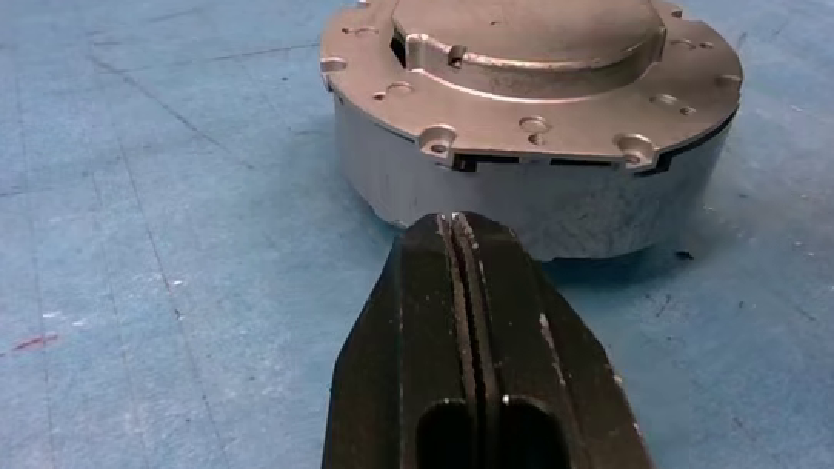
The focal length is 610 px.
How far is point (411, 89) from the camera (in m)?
0.13
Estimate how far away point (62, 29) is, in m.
0.24
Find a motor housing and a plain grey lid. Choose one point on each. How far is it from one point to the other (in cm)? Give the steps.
Motor housing: pixel (519, 191), depth ≈ 11.7 cm
Plain grey lid: pixel (531, 34), depth ≈ 13.7 cm
Offset in the image plane ≈ 3.5 cm
Depth offset = 13.7 − 11.7 = 2.0 cm
Distance = √(offset in the image plane² + depth offset²) = √(3.5² + 2.0²) = 4.0 cm
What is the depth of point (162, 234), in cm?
15.1
